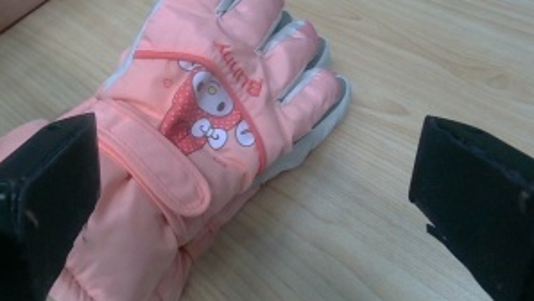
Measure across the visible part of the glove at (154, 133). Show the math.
Actual size ≈ 9.7 cm
Edges: (103, 88), (239, 208)
Size in pixels = √((239 − 103)² + (208 − 88)²) = 181 px
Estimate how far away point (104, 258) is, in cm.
13.9
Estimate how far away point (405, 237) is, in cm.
21.3
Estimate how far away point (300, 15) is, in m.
0.316
